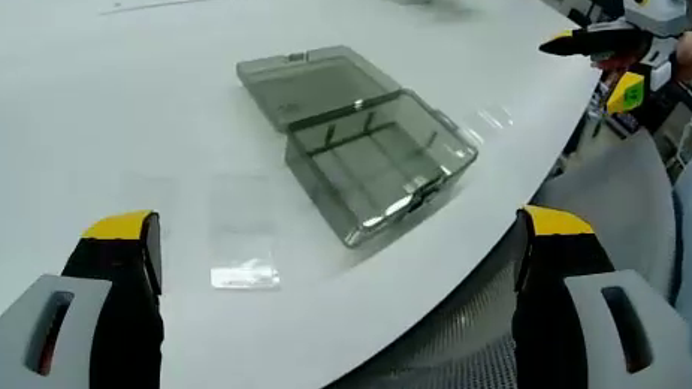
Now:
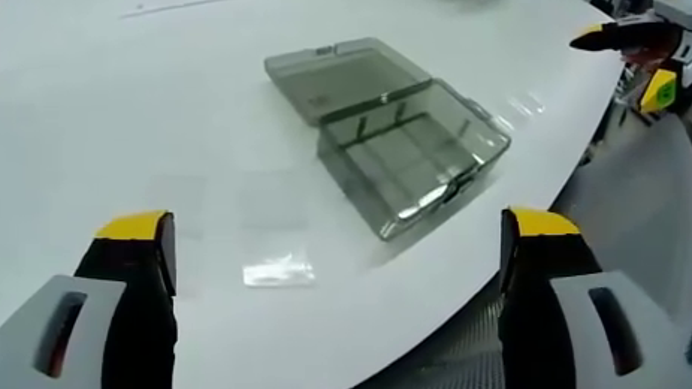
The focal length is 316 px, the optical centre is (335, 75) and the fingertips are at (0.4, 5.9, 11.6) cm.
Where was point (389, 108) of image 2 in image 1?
[358, 117]
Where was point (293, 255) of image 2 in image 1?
[259, 259]
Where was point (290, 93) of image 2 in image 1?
[261, 99]
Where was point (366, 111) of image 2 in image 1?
[335, 119]
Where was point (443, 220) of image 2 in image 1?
[407, 229]
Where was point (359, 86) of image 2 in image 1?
[330, 93]
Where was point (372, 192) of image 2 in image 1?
[338, 200]
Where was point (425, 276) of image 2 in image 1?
[388, 282]
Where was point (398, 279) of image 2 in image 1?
[362, 285]
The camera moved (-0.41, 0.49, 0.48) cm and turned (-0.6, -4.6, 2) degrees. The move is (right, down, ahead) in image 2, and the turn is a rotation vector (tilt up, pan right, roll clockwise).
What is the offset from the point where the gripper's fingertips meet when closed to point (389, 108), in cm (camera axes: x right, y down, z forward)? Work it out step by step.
Match in image 1: (358, 117)
Lens distortion: small
With the camera's turn undone = (358, 117) rotated by (0.6, 4.6, -2) degrees = (385, 113)
Shift in y = 113 − 108 = 5 px, too small to triangulate
Estimated depth ≈ 32.0 cm
Right of the camera = (x − centre x) × depth / focal length = (389 − 335) × 32.0 / 316 = 5.5 cm
Down from the camera = (y − centre y) × depth / focal length = (108 − 75) × 32.0 / 316 = 3.3 cm
Offset = (right, down, depth) − fingertips = (5.5, 3.3, 32.0) − (0.4, 5.9, 11.6) = (5.1, -2.6, 20.4) cm
Between the fingers? no
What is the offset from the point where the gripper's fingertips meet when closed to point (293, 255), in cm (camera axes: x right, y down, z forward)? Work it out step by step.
Match in image 1: (259, 259)
Lens distortion: too large to triangulate
Estimated depth ≈ 20.7 cm
Right of the camera ≈ -3.1 cm
Down from the camera ≈ 13.4 cm
Offset = (right, down, depth) − fingertips = (-3.1, 13.4, 20.7) − (0.4, 5.9, 11.6) = (-3.5, 7.5, 9.1) cm
Between the fingers? no
